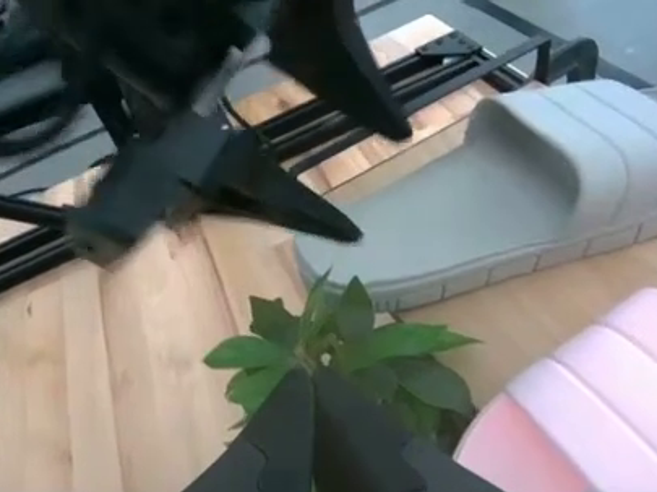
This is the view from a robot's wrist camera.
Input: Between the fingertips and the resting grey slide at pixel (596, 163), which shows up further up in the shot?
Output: In the shot, the resting grey slide at pixel (596, 163) appears further up.
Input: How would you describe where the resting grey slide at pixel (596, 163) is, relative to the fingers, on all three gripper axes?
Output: Head 15.0 centimetres to the right, 2.7 centimetres up and 16.4 centimetres forward.
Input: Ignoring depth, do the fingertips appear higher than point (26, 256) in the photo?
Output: No.
